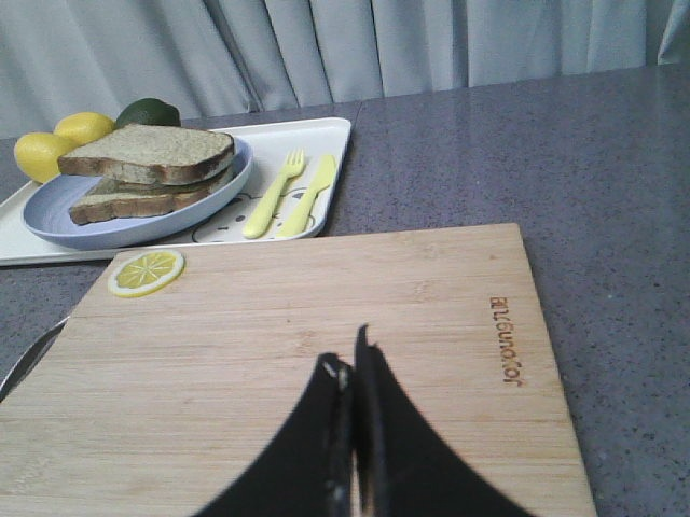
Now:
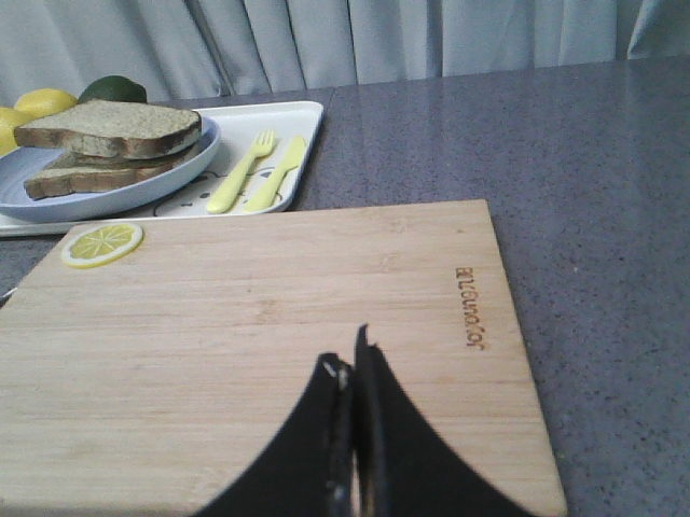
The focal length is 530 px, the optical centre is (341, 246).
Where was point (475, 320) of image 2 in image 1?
[512, 354]
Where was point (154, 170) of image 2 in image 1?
[191, 195]
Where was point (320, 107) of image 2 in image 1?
[348, 123]
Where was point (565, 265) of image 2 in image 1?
[599, 292]
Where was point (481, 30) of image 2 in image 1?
[508, 39]
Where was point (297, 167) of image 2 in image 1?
[328, 188]
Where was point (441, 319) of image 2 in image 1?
[477, 353]
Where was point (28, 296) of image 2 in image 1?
[80, 326]
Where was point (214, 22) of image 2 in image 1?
[242, 40]
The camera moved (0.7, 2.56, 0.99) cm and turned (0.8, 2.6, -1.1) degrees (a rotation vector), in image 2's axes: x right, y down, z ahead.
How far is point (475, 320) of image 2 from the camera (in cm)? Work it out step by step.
Same point in image 1: (512, 354)
Lens distortion: small
Without the rotation = (512, 354) rotated by (-0.8, -2.6, 1.1) degrees = (484, 363)
Disparity in y = 363 − 320 = 43 px
Pixels from centre = 363 − 246 = 117 px
Depth = (focal length × move down − pixels from centre × move ahead) ÷ disparity = (530 × 2.56 − 117 × 0.99) ÷ 43 = (1356.8 − 115.83) ÷ 43 = 1240.97 ÷ 43 = 28.9 cm
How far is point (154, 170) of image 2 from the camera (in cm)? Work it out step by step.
Same point in image 1: (191, 195)
Lens distortion: small
Without the rotation = (191, 195) rotated by (-0.8, -2.6, 1.1) degrees = (166, 199)
Disparity in y = 199 − 170 = 29 px
Pixels from centre = 199 − 246 = -47 px
Depth = (focal length × move down − pixels from centre × move ahead) ÷ disparity = (530 × 2.56 − (-47) × 0.99) ÷ 29 = (1356.8 − (-46.53)) ÷ 29 = 1403.33 ÷ 29 = 48.4 cm
